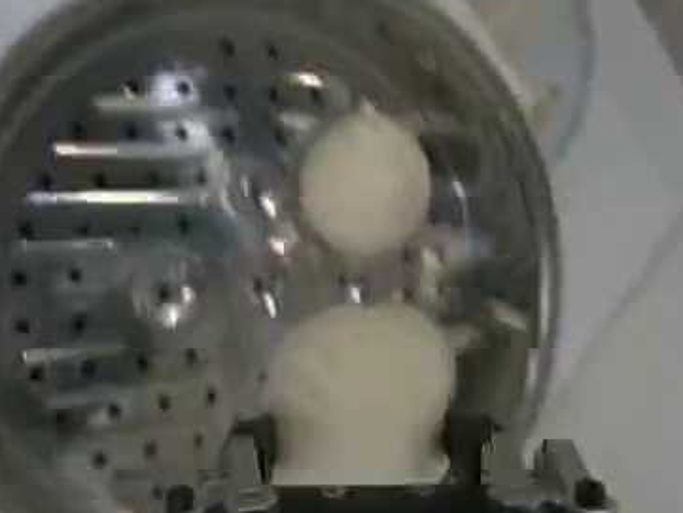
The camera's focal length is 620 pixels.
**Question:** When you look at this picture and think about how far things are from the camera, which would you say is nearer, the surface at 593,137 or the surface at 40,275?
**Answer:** the surface at 40,275

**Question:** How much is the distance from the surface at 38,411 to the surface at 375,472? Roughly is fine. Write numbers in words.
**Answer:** one hundred eighty-three millimetres

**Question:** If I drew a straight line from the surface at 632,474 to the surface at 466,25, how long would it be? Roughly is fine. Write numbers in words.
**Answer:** three hundred ninety millimetres

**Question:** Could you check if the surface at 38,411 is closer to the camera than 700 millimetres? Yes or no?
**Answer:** yes

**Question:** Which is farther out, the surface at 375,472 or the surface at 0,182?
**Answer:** the surface at 0,182

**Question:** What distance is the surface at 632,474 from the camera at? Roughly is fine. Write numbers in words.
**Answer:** five hundred five millimetres

